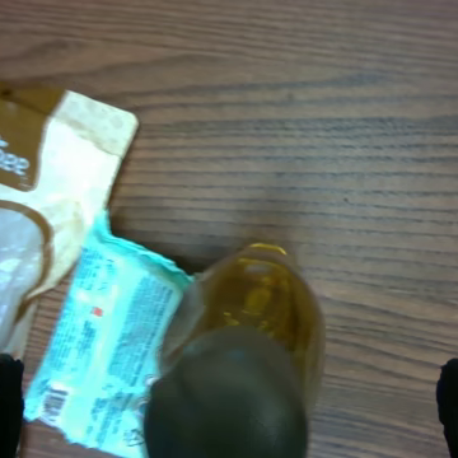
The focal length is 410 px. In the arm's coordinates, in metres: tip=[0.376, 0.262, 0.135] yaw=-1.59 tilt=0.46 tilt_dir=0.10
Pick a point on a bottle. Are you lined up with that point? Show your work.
Bottle: at (234, 392)
Where the gripper would land: (239, 378)
Gap right in the image ≈ 0.001 m
Gap up in the image ≈ 0.006 m (measured parallel to the ground, though from here the point appears below the landing spot)
Image right, in the arm's axes = (cos(yaw), sin(yaw)) = (cos(-1.59), sin(-1.59)) = (-0.019, -1.000)
Image up, in the arm's axes = (-sin(yaw), cos(yaw)) = (1.000, -0.019)
Move = gap right · image right + gap up · image up = 0.001 · (-0.019, -1.000) + 0.006 · (1.000, -0.019) = (0.006, -0.001) m
Target = tip + move = (0.376, 0.262) + (0.006, -0.001) = (0.382, 0.261) m
Length of the move = √(0.006² + (-0.001)²) = 0.006 m
Lined up (within 0.02 m)? 0.006 < 0.02, so yes
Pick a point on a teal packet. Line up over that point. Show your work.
Teal packet: at (98, 373)
Where the gripper would land: (239, 378)
Gap right in the image ≈ -0.083 m
Gap up in the image ≈ -0.041 m
Image right, in the arm's axes = (cos(yaw), sin(yaw)) = (cos(-1.59), sin(-1.59)) = (-0.019, -1.000)
Image up, in the arm's axes = (-sin(yaw), cos(yaw)) = (1.000, -0.019)
Move = gap right · image right + gap up · image up = -0.083 · (-0.019, -1.000) + (-0.041) · (1.000, -0.019) = (-0.039, 0.084) m
Target = tip + move = (0.376, 0.262) + (-0.039, 0.084) = (0.337, 0.346) m
Length of the move = √((-0.039)² + 0.084²) = 0.093 m
Lined up before moving (within 0.02 m)? 0.093 ≥ 0.02, so no
